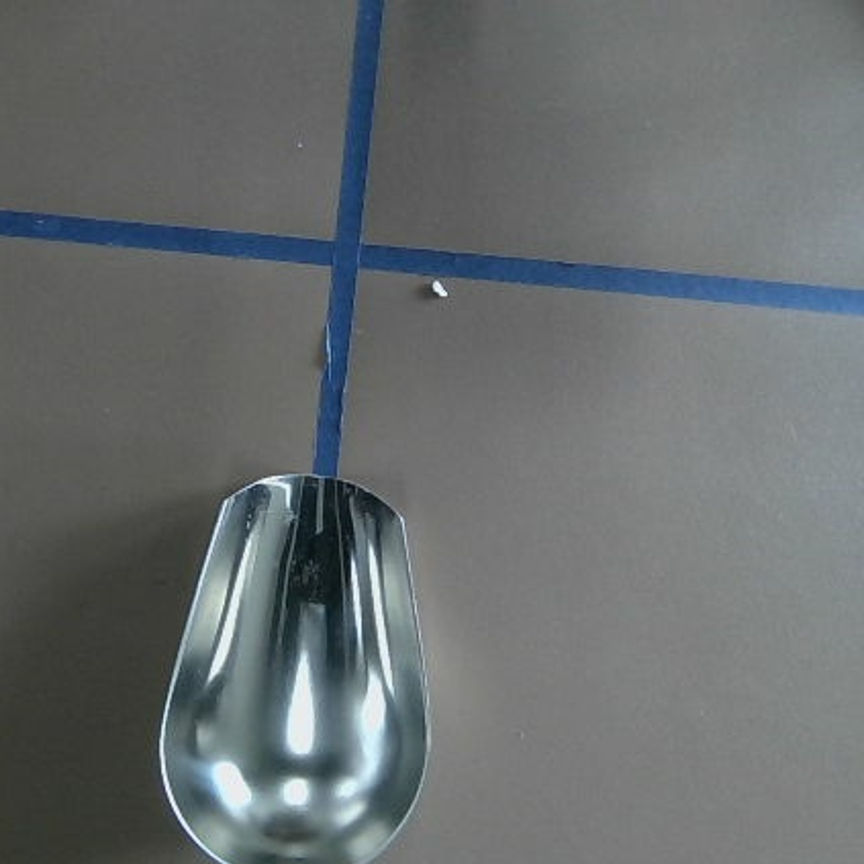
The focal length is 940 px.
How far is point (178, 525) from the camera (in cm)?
38.0
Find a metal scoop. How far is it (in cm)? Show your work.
Position in the image: (293, 734)
Endpoints: (162, 728), (425, 728)
Apparent span = 425 − 162 = 263 px
Physical span ≈ 9.7 cm
Depth = focal length × physical span / apparent span = 940 × 9.7 / 263 = 34.7 cm
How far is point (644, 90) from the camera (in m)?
0.38
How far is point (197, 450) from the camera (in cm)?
37.9
